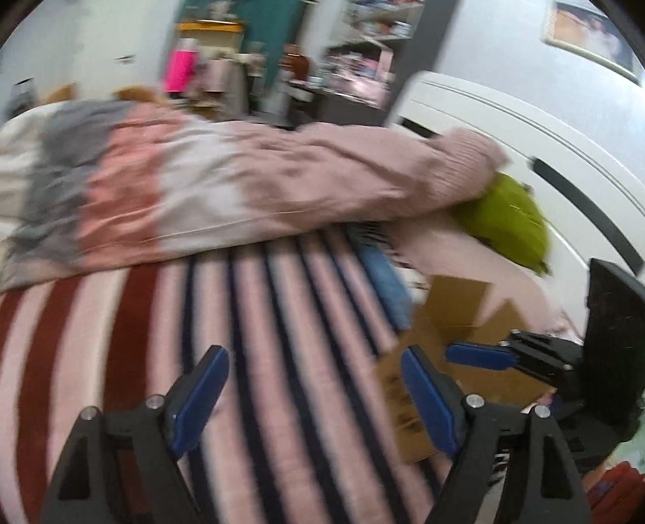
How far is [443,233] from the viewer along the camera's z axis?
2.055ft

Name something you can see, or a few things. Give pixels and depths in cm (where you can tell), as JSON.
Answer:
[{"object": "white headboard", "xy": [529, 134]}, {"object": "striped bedspread", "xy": [253, 330], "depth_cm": 35.5}, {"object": "green cushion", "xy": [512, 219], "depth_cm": 56.8}]

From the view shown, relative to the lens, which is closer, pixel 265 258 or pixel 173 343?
pixel 173 343

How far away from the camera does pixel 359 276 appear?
52.4cm

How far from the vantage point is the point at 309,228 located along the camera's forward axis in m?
0.503

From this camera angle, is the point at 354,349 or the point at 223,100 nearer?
the point at 354,349

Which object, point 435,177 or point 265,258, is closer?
point 265,258

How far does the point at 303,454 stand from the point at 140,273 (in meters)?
0.369

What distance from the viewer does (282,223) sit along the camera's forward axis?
476 millimetres

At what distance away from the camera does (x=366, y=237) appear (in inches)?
25.51

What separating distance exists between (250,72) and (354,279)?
1.855 meters

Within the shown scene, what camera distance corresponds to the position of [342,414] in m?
0.291

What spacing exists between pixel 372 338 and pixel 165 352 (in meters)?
0.314

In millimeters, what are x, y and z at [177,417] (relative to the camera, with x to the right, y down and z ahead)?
(-47, 49, 63)

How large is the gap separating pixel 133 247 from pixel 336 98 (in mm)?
1274

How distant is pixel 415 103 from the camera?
1.149m

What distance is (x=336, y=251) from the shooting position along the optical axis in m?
0.566

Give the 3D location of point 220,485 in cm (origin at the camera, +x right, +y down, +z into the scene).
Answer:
(-10.6, 23.2, 18.0)
